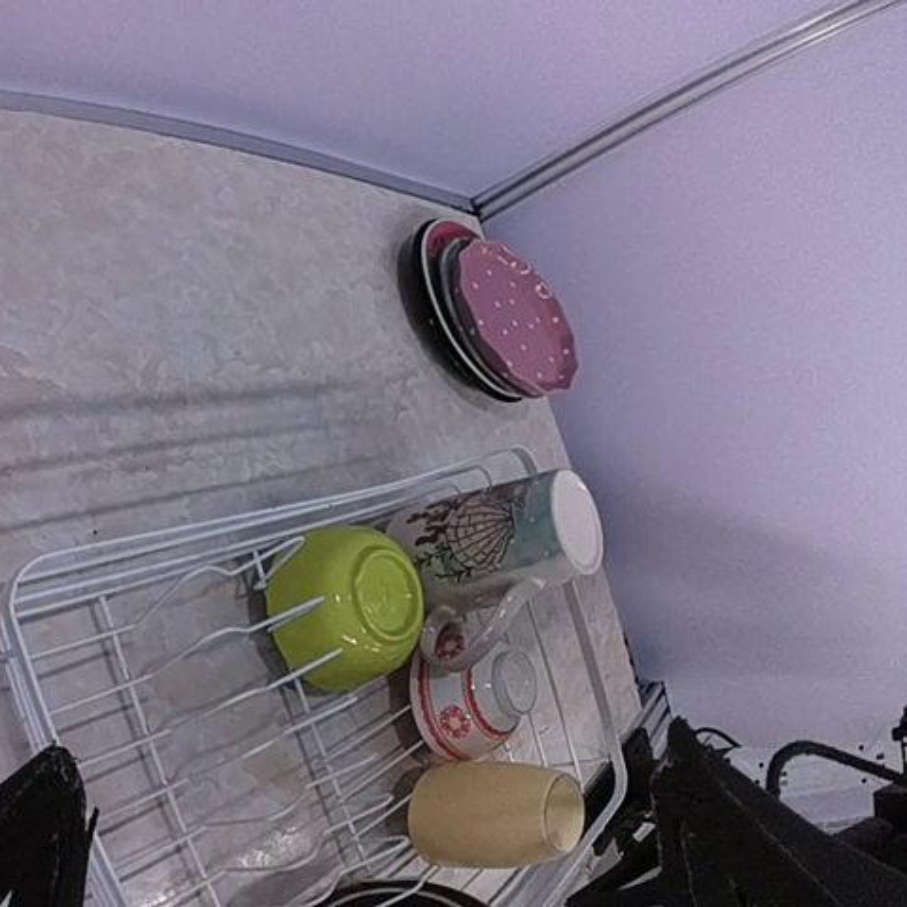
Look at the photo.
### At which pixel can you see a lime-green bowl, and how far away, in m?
<348, 605>, 0.39 m

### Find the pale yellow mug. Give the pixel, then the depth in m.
<494, 811>, 0.38 m

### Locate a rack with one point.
<12, 609>

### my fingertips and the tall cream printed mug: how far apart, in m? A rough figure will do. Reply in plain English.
Straight-line range from the fingertips to the tall cream printed mug: 0.35 m.

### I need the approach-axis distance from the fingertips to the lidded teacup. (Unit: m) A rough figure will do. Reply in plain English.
I can't find the lidded teacup in this picture.

